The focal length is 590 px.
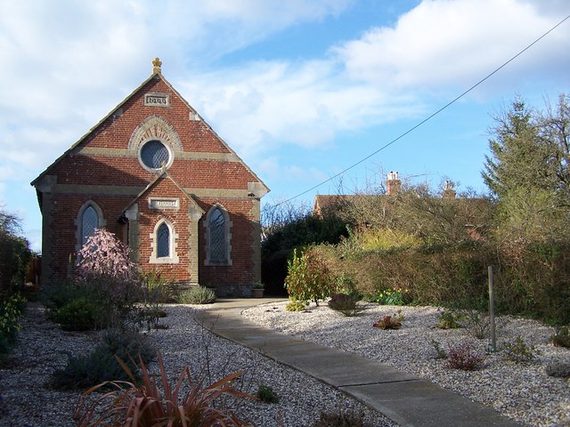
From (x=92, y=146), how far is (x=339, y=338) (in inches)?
681

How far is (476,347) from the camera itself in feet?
30.9

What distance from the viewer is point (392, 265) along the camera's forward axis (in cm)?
1675

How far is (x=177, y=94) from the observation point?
26.0 meters

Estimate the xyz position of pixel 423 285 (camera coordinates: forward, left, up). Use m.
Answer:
(15.48, -3.66, -1.90)

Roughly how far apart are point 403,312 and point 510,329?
11.3ft

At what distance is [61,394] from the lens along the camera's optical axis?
21.3 feet

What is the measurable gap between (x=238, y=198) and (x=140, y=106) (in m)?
5.88

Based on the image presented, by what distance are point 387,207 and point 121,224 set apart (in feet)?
40.0

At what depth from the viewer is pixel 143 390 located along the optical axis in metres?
4.22

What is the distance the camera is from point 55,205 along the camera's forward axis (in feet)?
79.0

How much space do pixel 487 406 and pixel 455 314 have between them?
19.9ft

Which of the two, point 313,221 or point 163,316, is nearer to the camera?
point 163,316

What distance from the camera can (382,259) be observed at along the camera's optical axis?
56.3 feet

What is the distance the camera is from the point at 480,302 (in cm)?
1312

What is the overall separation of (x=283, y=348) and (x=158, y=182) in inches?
556

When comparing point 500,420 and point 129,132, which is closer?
point 500,420

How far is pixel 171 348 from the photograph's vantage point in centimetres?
998

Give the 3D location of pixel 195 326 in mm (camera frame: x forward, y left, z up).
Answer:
(13188, 2016, -2558)

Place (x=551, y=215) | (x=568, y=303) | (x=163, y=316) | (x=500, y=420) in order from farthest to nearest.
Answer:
(x=551, y=215) → (x=163, y=316) → (x=568, y=303) → (x=500, y=420)

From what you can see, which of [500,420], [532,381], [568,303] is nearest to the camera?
[500,420]

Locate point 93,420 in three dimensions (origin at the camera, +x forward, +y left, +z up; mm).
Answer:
(5605, 1838, -1983)

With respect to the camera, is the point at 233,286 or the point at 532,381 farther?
the point at 233,286
